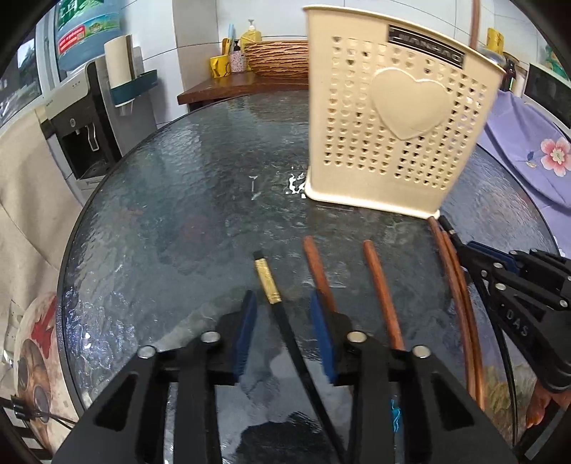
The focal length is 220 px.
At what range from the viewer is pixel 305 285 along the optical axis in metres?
0.140

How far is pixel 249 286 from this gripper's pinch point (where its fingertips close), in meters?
0.025

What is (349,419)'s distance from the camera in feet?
0.279

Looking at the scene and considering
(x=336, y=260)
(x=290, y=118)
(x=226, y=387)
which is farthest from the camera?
(x=290, y=118)

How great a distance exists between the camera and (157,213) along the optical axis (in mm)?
187

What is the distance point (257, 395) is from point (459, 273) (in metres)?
0.166

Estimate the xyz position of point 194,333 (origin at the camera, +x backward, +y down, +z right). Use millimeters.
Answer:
(-119, 58, -56)

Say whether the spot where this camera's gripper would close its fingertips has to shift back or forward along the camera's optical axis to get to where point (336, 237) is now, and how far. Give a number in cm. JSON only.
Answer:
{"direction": "forward", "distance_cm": 3.3}

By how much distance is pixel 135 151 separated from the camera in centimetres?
28.8

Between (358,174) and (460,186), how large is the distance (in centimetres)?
18.5

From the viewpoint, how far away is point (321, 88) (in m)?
0.112

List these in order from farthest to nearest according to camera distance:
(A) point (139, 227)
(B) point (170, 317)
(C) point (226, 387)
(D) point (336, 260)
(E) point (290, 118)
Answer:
(E) point (290, 118) > (A) point (139, 227) > (D) point (336, 260) > (B) point (170, 317) > (C) point (226, 387)

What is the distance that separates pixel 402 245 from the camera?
0.158 meters

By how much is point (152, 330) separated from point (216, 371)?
0.293ft

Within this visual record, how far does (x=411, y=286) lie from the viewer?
0.443 feet

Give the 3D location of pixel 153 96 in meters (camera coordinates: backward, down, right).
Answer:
(-0.597, -0.560, -0.514)

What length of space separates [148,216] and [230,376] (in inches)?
7.20

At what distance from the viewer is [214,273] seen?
14.6cm

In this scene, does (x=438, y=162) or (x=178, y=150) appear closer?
(x=438, y=162)

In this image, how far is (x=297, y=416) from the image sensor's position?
0.089 meters

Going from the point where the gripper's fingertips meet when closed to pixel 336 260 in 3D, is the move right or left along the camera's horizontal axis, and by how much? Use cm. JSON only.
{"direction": "right", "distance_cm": 3.6}

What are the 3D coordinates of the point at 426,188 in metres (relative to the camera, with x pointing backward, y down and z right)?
(-0.152, -0.043, 0.118)

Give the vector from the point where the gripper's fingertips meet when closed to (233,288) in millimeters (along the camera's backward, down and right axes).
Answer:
(-8, -3, -34)

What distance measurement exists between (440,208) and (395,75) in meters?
0.150

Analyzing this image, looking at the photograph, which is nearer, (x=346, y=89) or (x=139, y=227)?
(x=346, y=89)

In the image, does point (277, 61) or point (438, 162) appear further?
point (277, 61)

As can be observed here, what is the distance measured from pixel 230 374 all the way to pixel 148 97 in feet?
3.117
